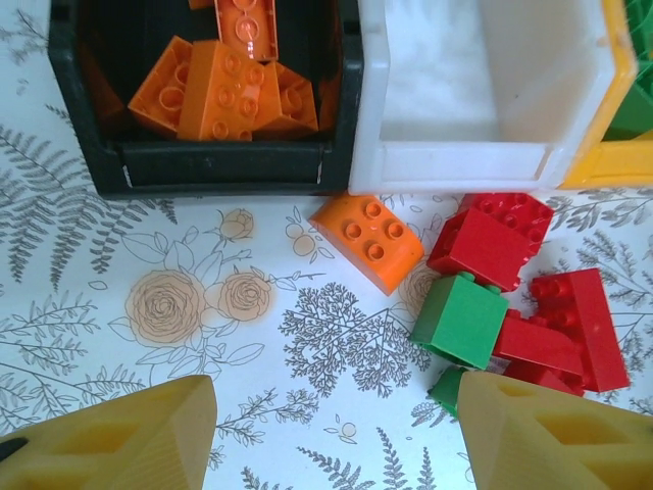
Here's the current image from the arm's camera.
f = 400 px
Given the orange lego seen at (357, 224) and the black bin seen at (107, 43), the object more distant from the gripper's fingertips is the black bin.
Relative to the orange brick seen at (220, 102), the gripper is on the right.
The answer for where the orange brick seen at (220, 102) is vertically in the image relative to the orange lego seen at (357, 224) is up.
